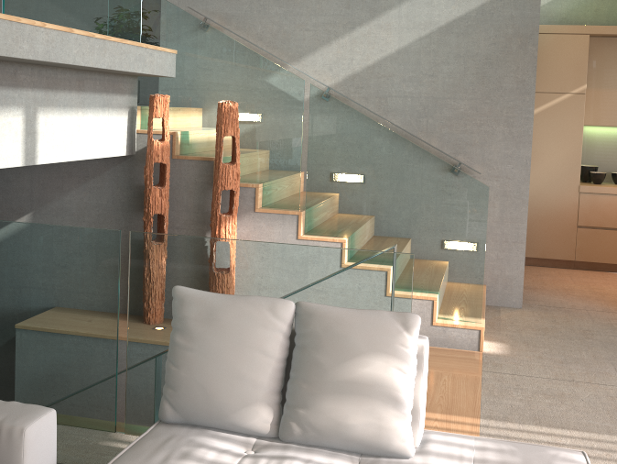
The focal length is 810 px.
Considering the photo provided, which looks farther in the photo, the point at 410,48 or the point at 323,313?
the point at 410,48

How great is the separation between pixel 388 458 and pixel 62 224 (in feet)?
13.1

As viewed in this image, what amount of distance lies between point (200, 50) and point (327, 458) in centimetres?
371

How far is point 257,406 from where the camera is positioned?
297 centimetres

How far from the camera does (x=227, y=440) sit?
117 inches

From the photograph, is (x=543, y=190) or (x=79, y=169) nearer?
(x=79, y=169)

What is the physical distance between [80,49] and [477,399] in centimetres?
296

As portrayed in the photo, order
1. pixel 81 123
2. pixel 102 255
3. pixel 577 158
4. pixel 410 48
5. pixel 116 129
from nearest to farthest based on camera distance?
pixel 102 255
pixel 81 123
pixel 116 129
pixel 410 48
pixel 577 158

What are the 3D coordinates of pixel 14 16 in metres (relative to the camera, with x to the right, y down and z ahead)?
(-1.41, -1.03, 3.77)

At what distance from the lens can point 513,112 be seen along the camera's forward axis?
6652mm

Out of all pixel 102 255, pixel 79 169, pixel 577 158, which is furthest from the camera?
pixel 577 158

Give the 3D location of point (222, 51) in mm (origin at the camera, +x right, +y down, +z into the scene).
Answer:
(-620, -1301, 5764)

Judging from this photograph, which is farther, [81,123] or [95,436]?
[81,123]

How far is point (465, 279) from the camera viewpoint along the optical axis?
18.4 ft

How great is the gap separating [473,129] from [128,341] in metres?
3.88

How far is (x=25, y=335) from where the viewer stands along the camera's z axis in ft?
13.1

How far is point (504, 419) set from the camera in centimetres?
436

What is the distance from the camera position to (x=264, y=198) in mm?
5845

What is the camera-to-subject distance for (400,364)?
2.88 m

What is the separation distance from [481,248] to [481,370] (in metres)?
0.86

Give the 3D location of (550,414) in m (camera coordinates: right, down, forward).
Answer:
(1.30, 0.98, 4.46)

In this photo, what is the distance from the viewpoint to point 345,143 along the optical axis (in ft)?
18.6

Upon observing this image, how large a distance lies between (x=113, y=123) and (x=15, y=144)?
1181 millimetres
